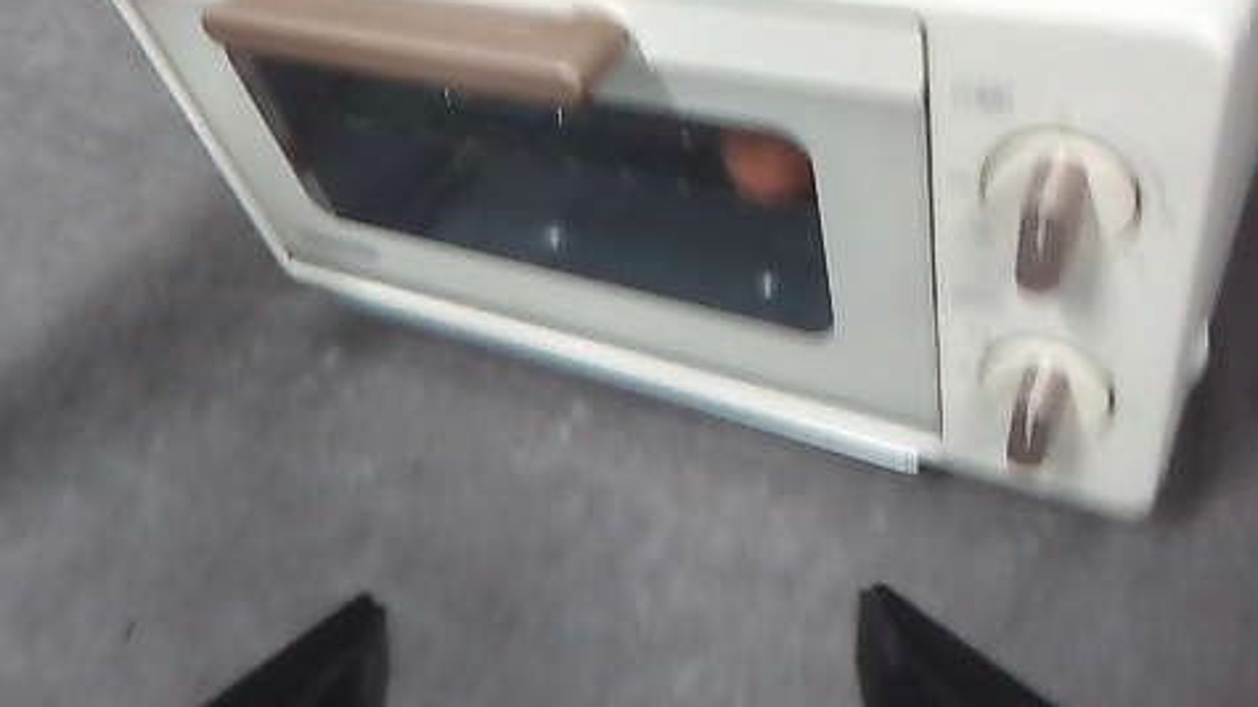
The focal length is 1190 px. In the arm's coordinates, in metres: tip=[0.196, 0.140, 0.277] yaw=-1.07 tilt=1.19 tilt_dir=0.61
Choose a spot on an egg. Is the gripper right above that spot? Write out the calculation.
Egg: at (769, 168)
Where the gripper would land: below the image
Gap right in the image: about 0.016 m
Gap up in the image: about 0.231 m
Image right, in the arm's axes = (cos(yaw), sin(yaw)) = (cos(-1.07), sin(-1.07)) = (0.480, -0.877)
Image up, in the arm's axes = (-sin(yaw), cos(yaw)) = (0.877, 0.480)
Move = gap right * image right + gap up * image up = 0.016 * (0.480, -0.877) + 0.231 * (0.877, 0.480) = (0.210, 0.097) m
New position = tip + move = (0.196, 0.140) + (0.210, 0.097) = (0.406, 0.237) m
Distance to move = sqrt(0.210^2 + 0.097^2) = 0.231 m
Lined up (within 0.02 m)? 0.231 >= 0.02, so no
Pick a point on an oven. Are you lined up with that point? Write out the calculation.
Oven: at (753, 30)
Where the gripper would land: below the image
Gap right in the image: about 0.020 m
Gap up in the image: about 0.200 m
Image right, in the arm's axes = (cos(yaw), sin(yaw)) = (cos(-1.07), sin(-1.07)) = (0.480, -0.877)
Image up, in the arm's axes = (-sin(yaw), cos(yaw)) = (0.877, 0.480)
Move = gap right * image right + gap up * image up = 0.020 * (0.480, -0.877) + 0.200 * (0.877, 0.480) = (0.185, 0.078) m
New position = tip + move = (0.196, 0.140) + (0.185, 0.078) = (0.381, 0.218) m
Distance to move = sqrt(0.185^2 + 0.078^2) = 0.201 m
Lined up (within 0.02 m)? 0.201 >= 0.02, so no
